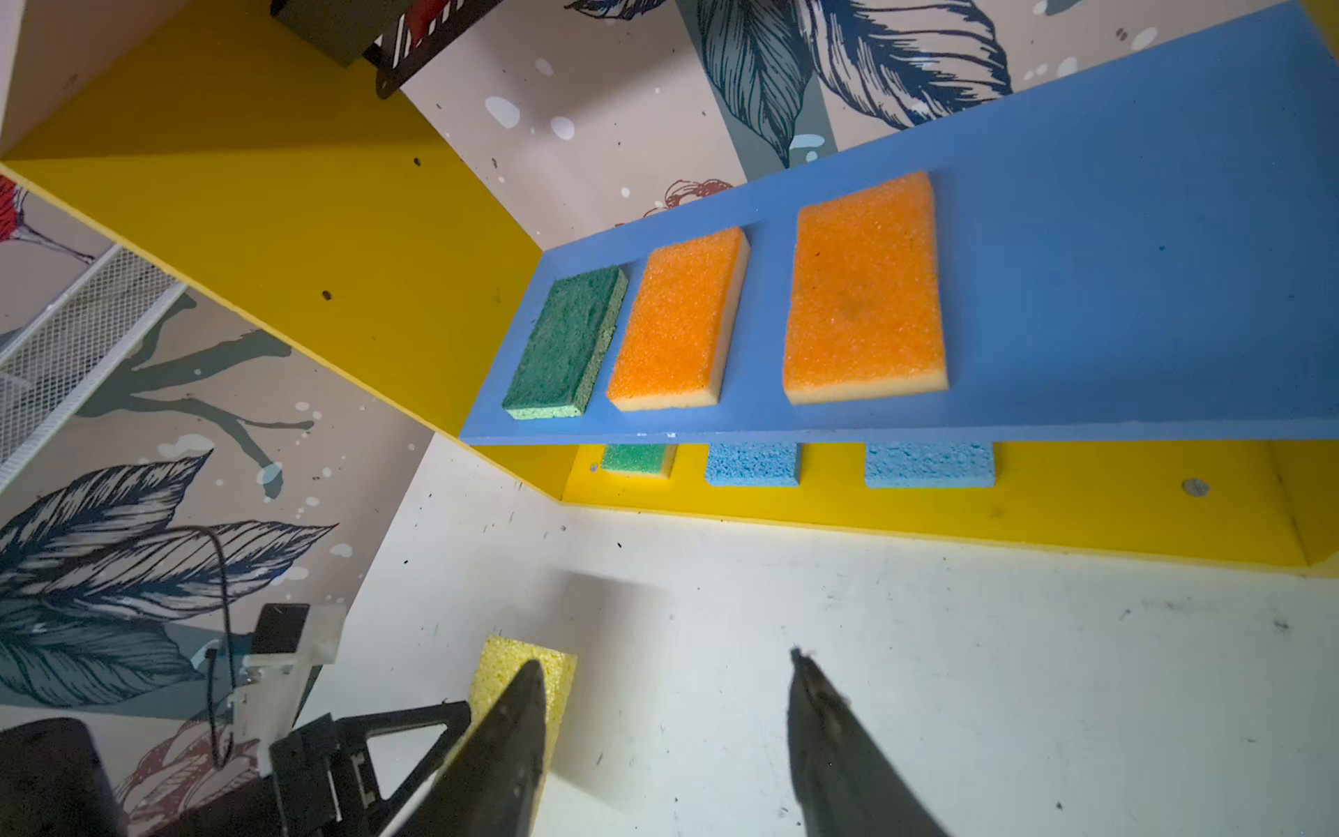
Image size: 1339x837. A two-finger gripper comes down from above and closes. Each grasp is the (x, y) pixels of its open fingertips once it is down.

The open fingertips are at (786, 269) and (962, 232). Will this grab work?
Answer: Yes

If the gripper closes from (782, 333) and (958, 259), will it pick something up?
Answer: Yes

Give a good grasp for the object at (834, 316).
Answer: [[782, 311], [966, 275]]

